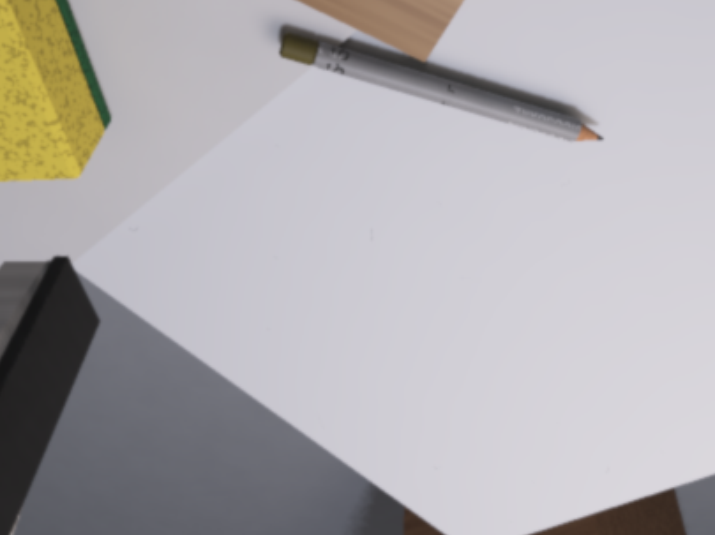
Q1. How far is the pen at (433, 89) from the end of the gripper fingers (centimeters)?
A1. About 15.2 cm.

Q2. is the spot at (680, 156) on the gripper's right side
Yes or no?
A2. Yes

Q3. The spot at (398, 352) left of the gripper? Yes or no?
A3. Yes

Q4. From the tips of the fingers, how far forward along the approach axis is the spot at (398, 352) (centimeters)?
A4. Roughly 14.2 cm ahead of the tips.

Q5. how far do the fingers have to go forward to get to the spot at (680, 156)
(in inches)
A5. 5.8 in in the pointing direction.

